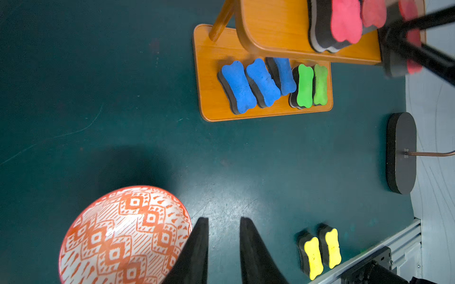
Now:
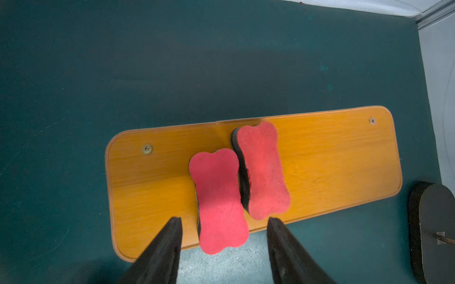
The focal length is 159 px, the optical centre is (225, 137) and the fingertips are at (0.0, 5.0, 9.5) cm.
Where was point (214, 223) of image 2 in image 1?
[340, 13]
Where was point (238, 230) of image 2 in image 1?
[356, 27]
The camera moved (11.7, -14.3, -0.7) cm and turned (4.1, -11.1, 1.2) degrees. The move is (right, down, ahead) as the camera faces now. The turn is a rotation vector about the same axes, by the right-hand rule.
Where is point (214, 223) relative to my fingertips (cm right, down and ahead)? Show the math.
Same point in image 1: (340, 13)
Lens distortion: small
Corrected for the turn = (340, 13) rotated by (-4.1, 11.1, -1.2) degrees = (383, 8)
Parallax in y = 8 - 223 = -215 px
Pixels from centre = 8 - 137 = -129 px
Depth = (focal length * move down - pixels from centre * move ahead) / parallax = (159 * (-14.3) - (-129) * (-0.7)) / (-215) = (-2273.7 - 90.3) / (-215) = -2364 / (-215) = 11.0 cm
Right of the camera: about -0.7 cm
Down from the camera: about 5.6 cm
Offset = (right, down, depth) - fingertips = (-0.7, 5.6, 11.0) - (0.0, 5.0, 9.5) = (-0.7, 0.6, 1.5) cm
Between the fingers? maybe
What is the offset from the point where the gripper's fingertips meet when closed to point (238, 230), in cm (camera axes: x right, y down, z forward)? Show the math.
Same point in image 1: (356, 27)
Lens distortion: small
Corrected for the turn = (356, 27) rotated by (-4.1, 11.1, -1.2) degrees = (406, 20)
Parallax in y = 20 - 230 = -210 px
Pixels from centre = 20 - 137 = -117 px
Depth = (focal length * move down - pixels from centre * move ahead) / parallax = (159 * (-14.3) - (-117) * (-0.7)) / (-210) = (-2273.7 - 81.9) / (-210) = -2355.6 / (-210) = 11.2 cm
Right of the camera: about 1.0 cm
Down from the camera: about 6.1 cm
Offset = (right, down, depth) - fingertips = (1.0, 6.1, 11.2) - (0.0, 5.0, 9.5) = (1.0, 1.1, 1.7) cm
Between the fingers? maybe
